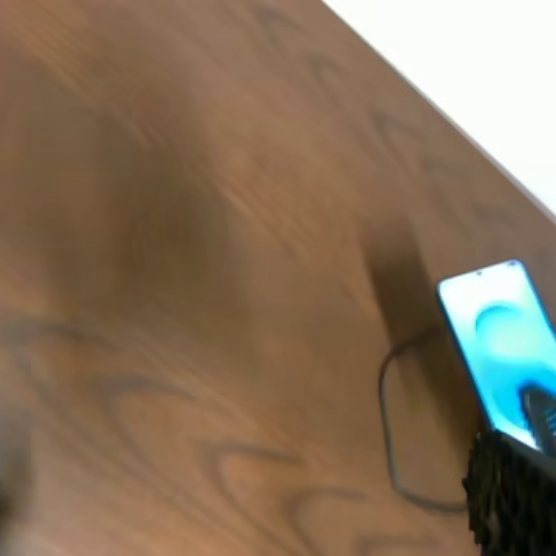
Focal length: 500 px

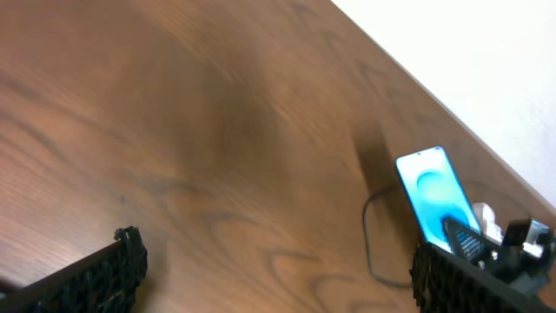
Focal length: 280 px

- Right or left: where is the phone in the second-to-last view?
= right
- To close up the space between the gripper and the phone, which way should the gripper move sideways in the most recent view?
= right
